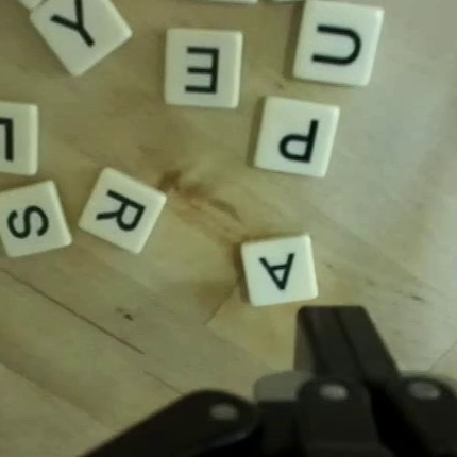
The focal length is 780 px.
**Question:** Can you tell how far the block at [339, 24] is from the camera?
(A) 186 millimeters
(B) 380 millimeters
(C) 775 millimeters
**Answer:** A

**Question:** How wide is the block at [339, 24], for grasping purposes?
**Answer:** 19 millimeters

